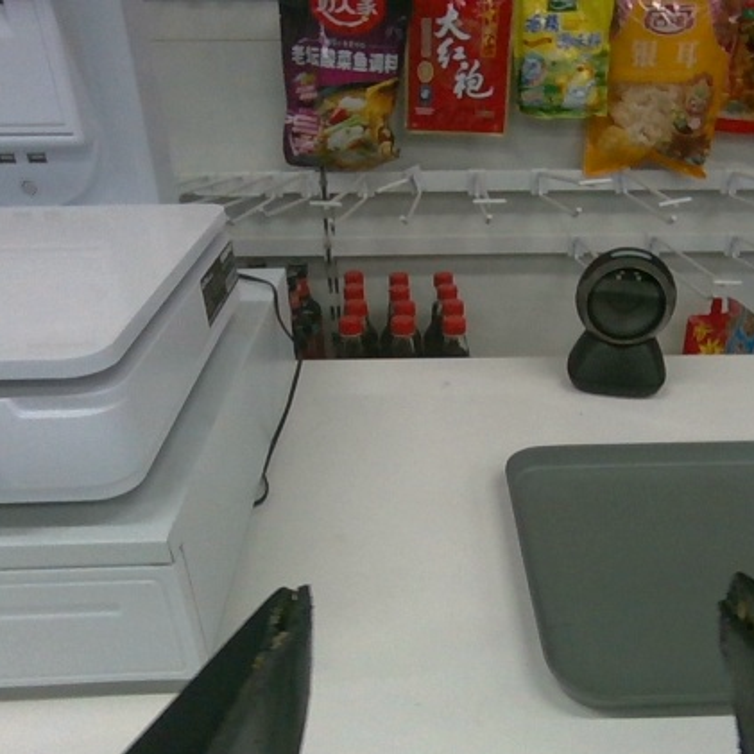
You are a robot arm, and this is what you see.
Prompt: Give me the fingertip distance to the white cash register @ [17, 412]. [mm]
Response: The separation between the fingertips and the white cash register @ [17, 412] measures 284 millimeters.

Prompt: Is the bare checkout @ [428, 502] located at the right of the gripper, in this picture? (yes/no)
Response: No

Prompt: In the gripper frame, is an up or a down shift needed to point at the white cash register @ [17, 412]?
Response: To aim directly at the white cash register @ [17, 412], the end effector must shift, in its own frame, down.

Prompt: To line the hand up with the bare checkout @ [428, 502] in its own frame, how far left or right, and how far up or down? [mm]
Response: To center the bare checkout @ [428, 502] on the tool axis, the gripper moves 18 millimeters to the left and 244 millimeters down.

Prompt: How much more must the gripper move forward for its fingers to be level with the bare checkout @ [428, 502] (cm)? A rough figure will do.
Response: The fingertips would come level with the bare checkout @ [428, 502] after a forward move of 37 centimeters.

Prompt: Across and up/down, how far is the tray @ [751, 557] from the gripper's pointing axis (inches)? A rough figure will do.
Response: The sideways and vertical offset from the gripper's axis to the tray @ [751, 557] is 8 inches to the right and 10 inches down.

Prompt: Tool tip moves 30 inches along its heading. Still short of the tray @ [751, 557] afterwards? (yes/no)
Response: No

